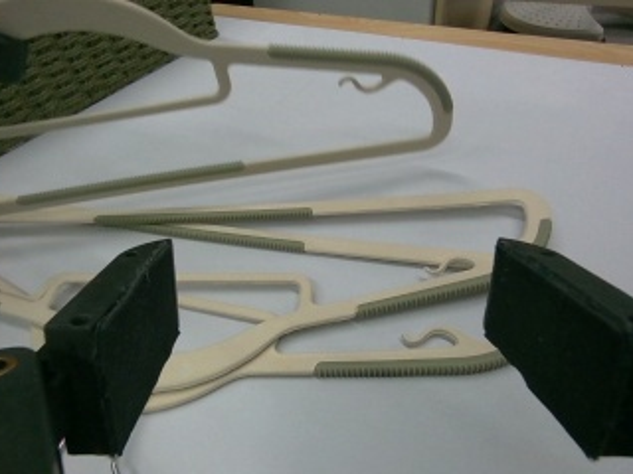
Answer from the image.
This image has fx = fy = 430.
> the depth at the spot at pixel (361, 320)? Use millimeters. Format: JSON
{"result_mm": 216}
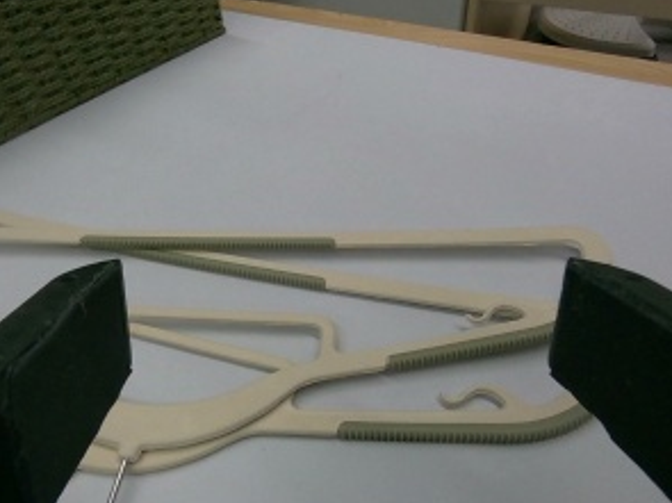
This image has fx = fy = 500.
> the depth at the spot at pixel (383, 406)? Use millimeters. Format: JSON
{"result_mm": 205}
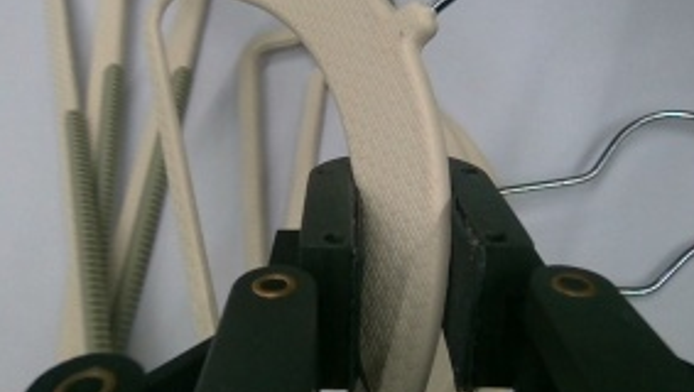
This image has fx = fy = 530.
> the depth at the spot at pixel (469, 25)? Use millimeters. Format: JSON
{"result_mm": 187}
